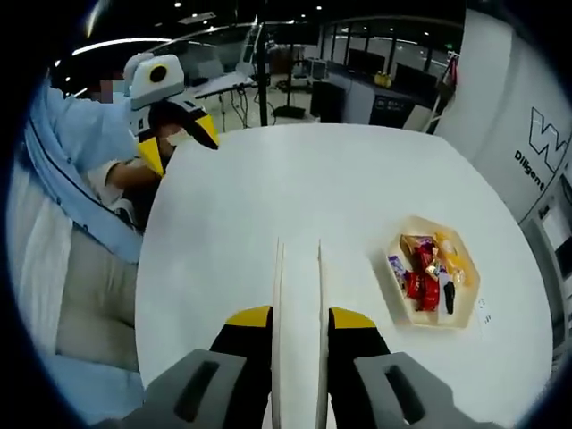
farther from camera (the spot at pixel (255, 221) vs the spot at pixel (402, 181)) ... The spot at pixel (402, 181)
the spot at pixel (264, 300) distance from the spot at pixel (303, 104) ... 336.8 centimeters
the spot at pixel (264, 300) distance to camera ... 23.2 centimeters
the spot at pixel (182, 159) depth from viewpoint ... 42.8 centimeters
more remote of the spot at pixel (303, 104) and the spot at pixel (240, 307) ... The spot at pixel (303, 104)
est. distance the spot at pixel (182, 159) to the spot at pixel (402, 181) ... 57.9 centimeters
